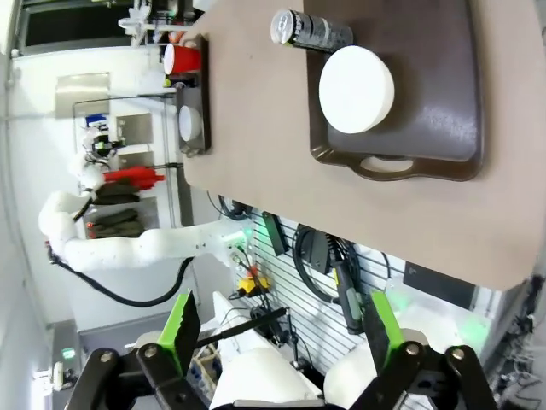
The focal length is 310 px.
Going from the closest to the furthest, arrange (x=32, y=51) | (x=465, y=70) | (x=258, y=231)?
(x=465, y=70) → (x=258, y=231) → (x=32, y=51)

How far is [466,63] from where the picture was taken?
0.274m

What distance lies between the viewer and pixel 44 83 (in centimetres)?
271.5

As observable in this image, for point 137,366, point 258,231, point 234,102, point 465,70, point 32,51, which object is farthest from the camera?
point 32,51

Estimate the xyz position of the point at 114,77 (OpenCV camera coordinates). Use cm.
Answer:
(-201.3, -166.3, 322.5)

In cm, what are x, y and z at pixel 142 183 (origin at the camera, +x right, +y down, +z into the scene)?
(-178.3, -37.6, 381.4)

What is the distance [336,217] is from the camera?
515 mm

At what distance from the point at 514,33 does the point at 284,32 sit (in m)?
0.278

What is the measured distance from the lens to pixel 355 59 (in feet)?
1.122

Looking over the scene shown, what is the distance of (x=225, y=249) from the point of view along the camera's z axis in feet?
3.611

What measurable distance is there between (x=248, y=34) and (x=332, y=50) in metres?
0.340

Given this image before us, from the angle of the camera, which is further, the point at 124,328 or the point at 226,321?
the point at 124,328

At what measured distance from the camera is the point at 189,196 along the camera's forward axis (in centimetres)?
438.0

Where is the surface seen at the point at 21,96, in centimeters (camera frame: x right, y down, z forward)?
(-302.7, -135.9, 258.3)

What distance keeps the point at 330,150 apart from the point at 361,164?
0.256ft

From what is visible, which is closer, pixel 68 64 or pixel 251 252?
pixel 251 252

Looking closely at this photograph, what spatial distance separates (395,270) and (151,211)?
4.063 metres

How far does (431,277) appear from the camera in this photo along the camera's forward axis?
510 mm

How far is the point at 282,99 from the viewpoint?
0.579 metres

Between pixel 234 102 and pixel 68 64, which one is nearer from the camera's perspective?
pixel 234 102

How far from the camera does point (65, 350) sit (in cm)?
309.9

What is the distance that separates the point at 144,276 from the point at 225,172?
3.606 m

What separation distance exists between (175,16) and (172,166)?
7.126 ft
